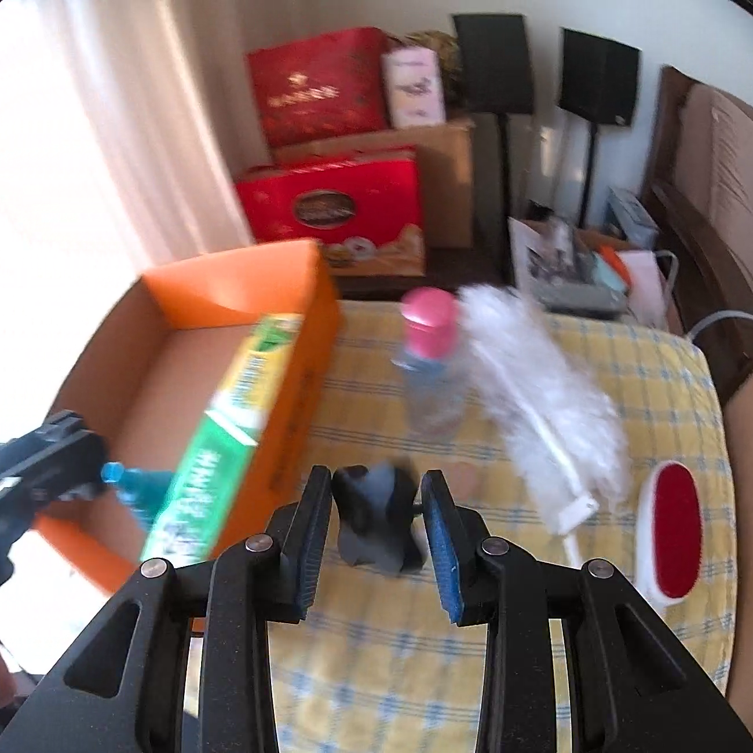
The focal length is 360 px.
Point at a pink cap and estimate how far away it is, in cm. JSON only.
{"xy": [428, 309], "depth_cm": 17.2}
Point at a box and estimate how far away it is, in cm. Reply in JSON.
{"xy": [145, 377], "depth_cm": 35.9}
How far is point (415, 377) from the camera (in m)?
0.199
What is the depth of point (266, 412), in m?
0.187
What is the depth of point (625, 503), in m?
0.204
